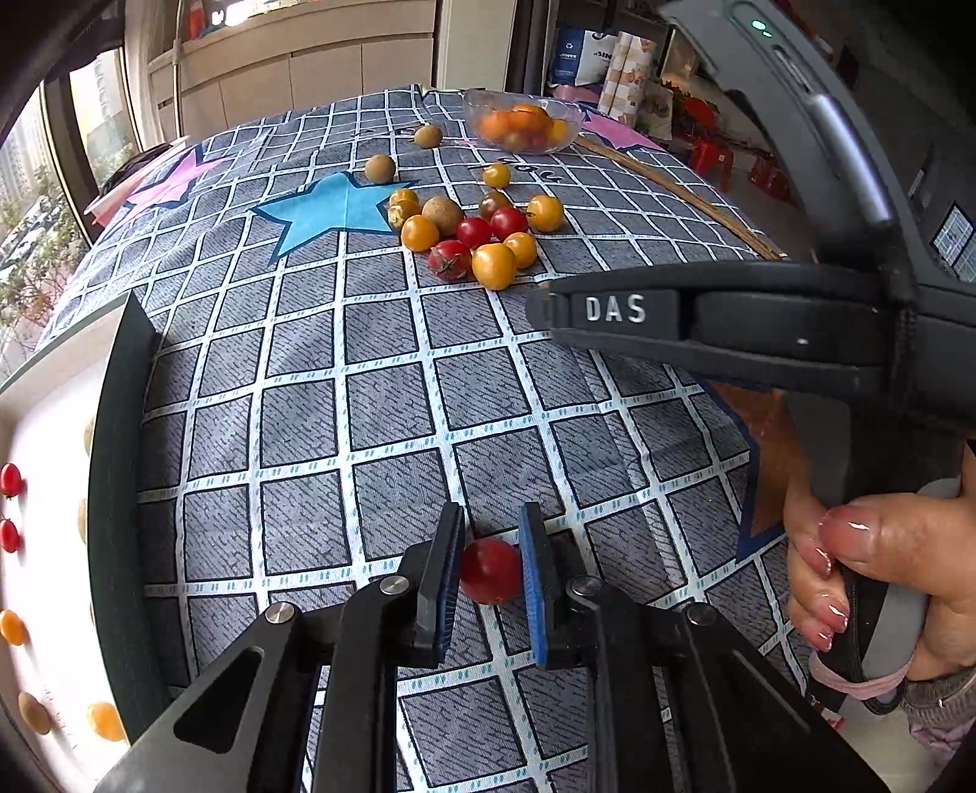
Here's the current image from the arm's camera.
Cropping slivers off the image's upper edge, which object is lost sooner, the orange tomato at pixel column 493, row 263 or the red cherry tomato at pixel column 489, row 563?
The orange tomato

A rangefinder aimed at the orange tomato at pixel column 493, row 263 accidentally measured the red cherry tomato at pixel column 489, row 563 instead. Is the resulting reading for the orange tomato at pixel column 493, row 263 too high or too low?
Too low

